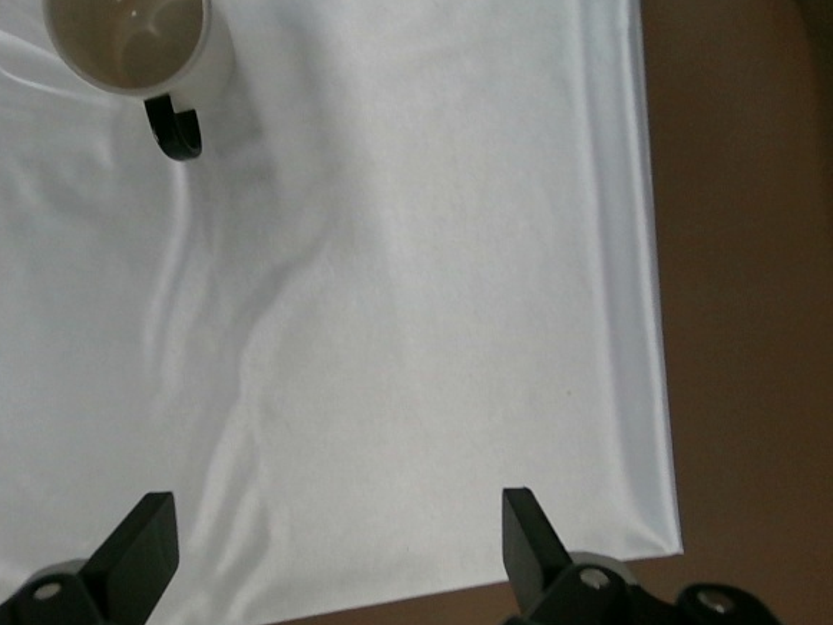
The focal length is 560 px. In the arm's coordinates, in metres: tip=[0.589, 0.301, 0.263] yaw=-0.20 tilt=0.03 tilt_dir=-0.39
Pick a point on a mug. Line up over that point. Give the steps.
Mug: pixel (134, 22)
Going straight down, the gripper lands at: (348, 332)
Offset right in the picture ~ -0.146 m
Offset up in the picture ~ 0.223 m
Picture right, in the arm's axes = (cos(yaw), sin(yaw)) = (cos(-0.20), sin(-0.20)) = (0.980, -0.199)
Picture up, in the arm's axes = (-sin(yaw), cos(yaw)) = (0.199, 0.980)
Move = offset right * picture right + offset up * picture up = -0.146 * (0.980, -0.199) + 0.223 * (0.199, 0.980) = (-0.099, 0.248) m
Target = tip + move = (0.589, 0.301) + (-0.099, 0.248) = (0.490, 0.549) m
Length of the move = sqrt((-0.099)**2 + 0.248**2) = 0.267 m
Already lined up (within 0.02 m)? 0.267 >= 0.02, so no
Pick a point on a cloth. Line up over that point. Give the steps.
Cloth: pixel (363, 318)
Going straight down, the gripper lands at: (348, 332)
Offset right in the picture ~ 0.011 m
Offset up in the picture ~ 0.010 m
Picture right, in the arm's axes = (cos(yaw), sin(yaw)) = (cos(-0.20), sin(-0.20)) = (0.980, -0.199)
Picture up, in the arm's axes = (-sin(yaw), cos(yaw)) = (0.199, 0.980)
Move = offset right * picture right + offset up * picture up = 0.011 * (0.980, -0.199) + 0.010 * (0.199, 0.980) = (0.013, 0.008) m
Target = tip + move = (0.589, 0.301) + (0.013, 0.008) = (0.602, 0.309) m
Length of the move = sqrt(0.013**2 + 0.008**2) = 0.015 m
Already lined up (within 0.02 m)? 0.015 < 0.02, so yes
